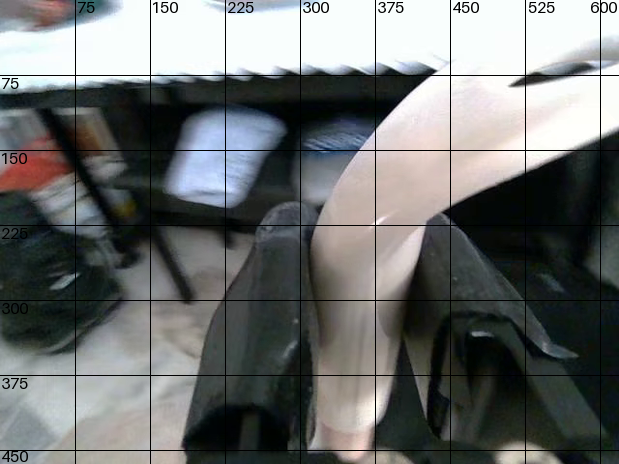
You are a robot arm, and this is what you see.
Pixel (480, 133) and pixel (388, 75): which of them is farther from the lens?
Pixel (388, 75)
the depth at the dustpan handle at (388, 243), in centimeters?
~6.3 centimetres
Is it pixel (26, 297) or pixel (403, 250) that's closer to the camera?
Pixel (403, 250)
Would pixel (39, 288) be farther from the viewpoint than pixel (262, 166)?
Yes
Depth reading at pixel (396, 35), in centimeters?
~58.8 centimetres
